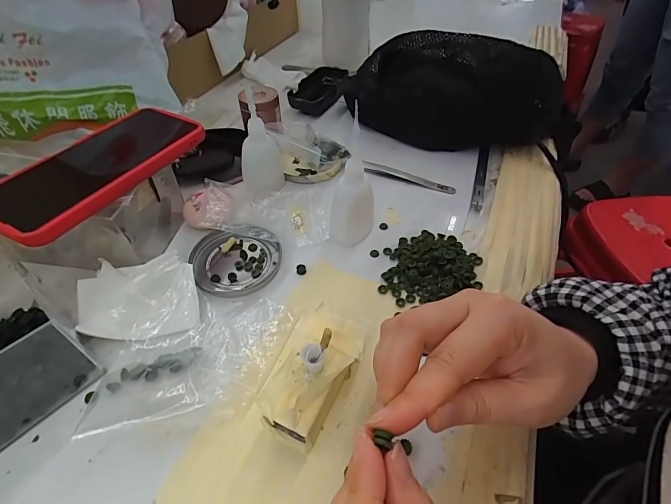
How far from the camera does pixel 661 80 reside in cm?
116.1

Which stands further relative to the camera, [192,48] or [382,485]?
[192,48]

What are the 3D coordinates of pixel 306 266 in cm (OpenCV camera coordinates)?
(-2.6, 1.3, 32.5)

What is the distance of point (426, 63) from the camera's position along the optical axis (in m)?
0.416

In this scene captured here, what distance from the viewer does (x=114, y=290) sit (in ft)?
0.935

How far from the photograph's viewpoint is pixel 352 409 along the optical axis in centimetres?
24.1

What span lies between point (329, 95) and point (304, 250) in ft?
0.943

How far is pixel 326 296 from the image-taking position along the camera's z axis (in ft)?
0.986

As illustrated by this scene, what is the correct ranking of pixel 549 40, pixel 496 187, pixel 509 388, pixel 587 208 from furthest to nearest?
pixel 587 208
pixel 549 40
pixel 496 187
pixel 509 388

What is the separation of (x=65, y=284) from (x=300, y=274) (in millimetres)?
201

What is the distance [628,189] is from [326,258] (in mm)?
1775

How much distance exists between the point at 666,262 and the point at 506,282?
68.0 cm

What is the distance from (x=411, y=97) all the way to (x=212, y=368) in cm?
33.6

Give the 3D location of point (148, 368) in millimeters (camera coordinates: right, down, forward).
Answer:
(-132, 83, 257)

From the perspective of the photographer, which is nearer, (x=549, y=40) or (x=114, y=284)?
(x=114, y=284)

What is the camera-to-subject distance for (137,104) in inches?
16.39

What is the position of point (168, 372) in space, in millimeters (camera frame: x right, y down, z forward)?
(-119, 86, 258)

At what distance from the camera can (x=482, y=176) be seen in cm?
39.9

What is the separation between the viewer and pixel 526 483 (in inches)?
8.35

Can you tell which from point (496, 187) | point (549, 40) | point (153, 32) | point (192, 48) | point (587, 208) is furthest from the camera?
point (587, 208)

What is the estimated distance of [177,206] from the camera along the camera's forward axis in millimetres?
365

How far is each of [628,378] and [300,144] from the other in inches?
11.82

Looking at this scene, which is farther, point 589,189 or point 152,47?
point 589,189
